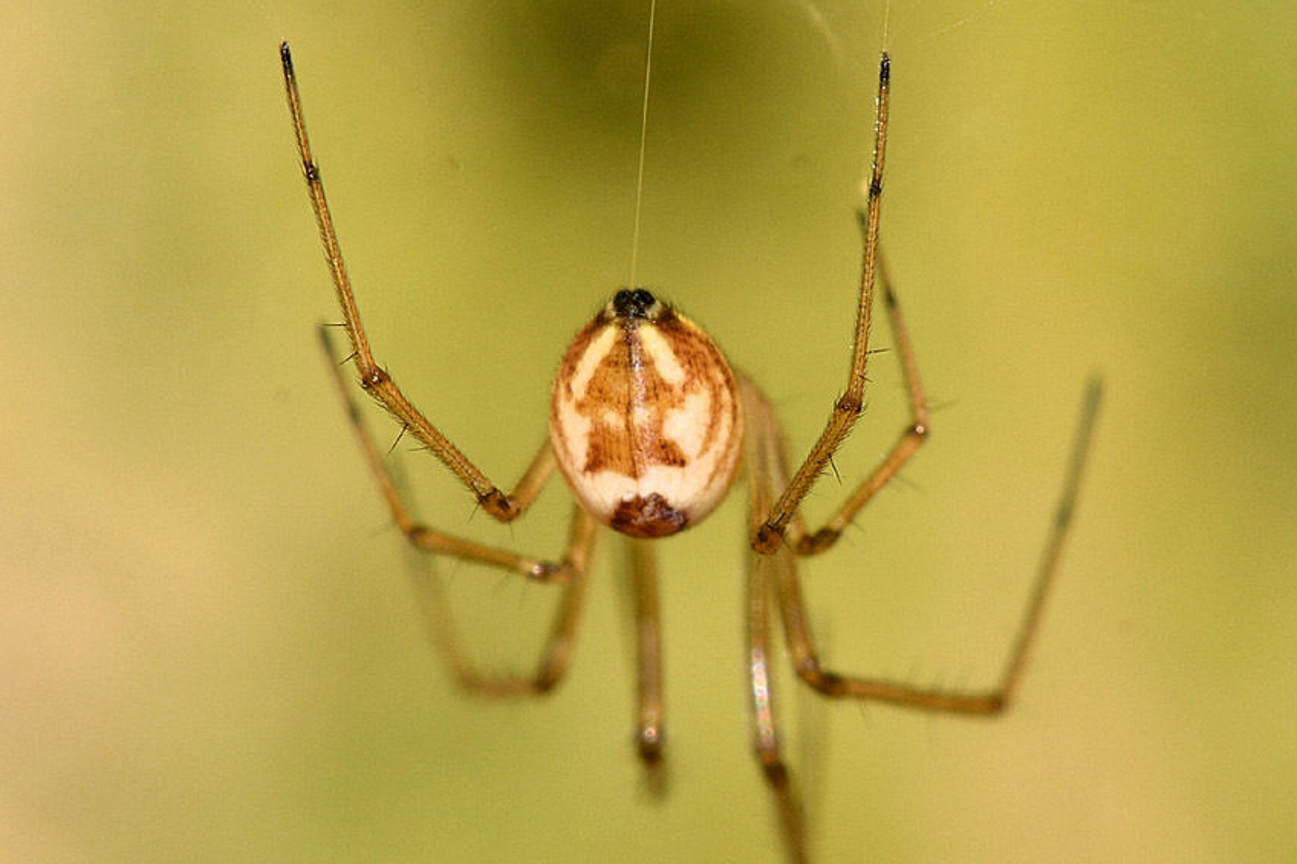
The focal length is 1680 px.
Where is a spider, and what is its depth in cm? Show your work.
Pixel: (670, 477)
Edges: (325, 331), (1030, 647)
Span in the image = √((1030 - 325)² + (647 - 331)²) = 773 px
Actual span ≈ 1.2 cm
Depth = focal length · actual span / span in the image = 1680 · 1.2 / 773 = 2.6 cm
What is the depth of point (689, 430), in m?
0.025
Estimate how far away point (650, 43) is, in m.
0.035
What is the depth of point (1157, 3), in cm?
3.5
